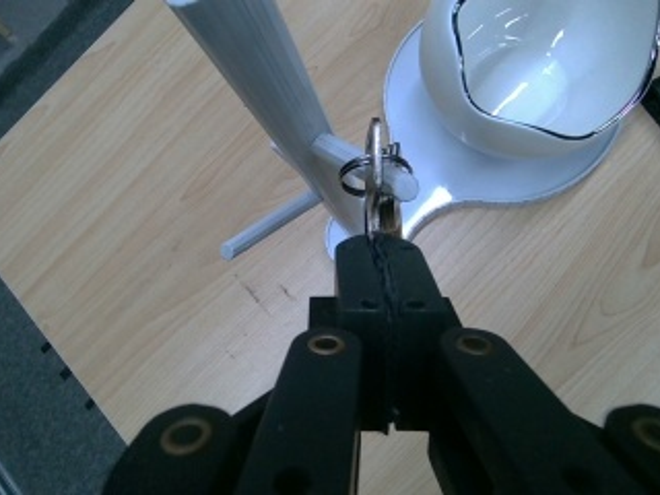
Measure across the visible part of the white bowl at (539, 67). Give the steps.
True span ≈ 12.6 cm
Opposite edges: (423, 79), (650, 79)
Span in the image = 650 - 423 = 227 px
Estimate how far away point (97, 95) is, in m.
0.40
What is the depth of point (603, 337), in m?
0.29
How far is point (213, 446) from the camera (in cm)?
5.4
